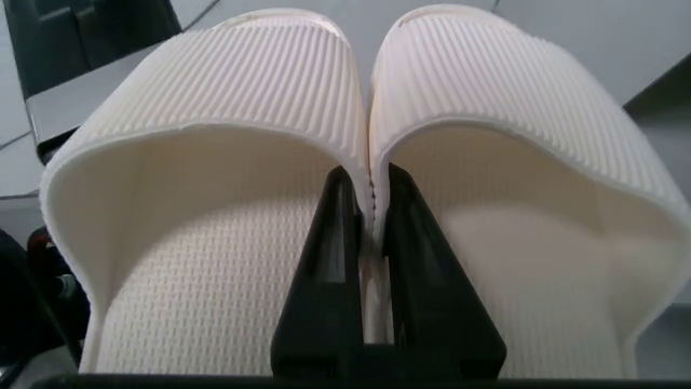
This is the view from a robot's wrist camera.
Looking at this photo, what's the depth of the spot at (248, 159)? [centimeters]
13.5 centimeters.
